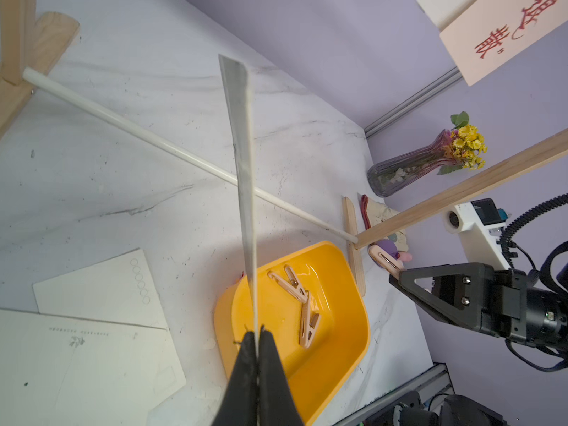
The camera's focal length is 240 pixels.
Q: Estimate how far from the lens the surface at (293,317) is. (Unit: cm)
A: Approximately 37.7 centimetres.
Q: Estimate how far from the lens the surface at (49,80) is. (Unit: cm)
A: Approximately 22.4 centimetres.
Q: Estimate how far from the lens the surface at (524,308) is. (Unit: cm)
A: Approximately 26.0 centimetres.
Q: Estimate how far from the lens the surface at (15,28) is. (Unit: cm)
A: Approximately 17.2 centimetres.
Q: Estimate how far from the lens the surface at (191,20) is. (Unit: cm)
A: Approximately 44.6 centimetres.
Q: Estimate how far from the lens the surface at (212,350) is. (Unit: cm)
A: Approximately 27.6 centimetres.
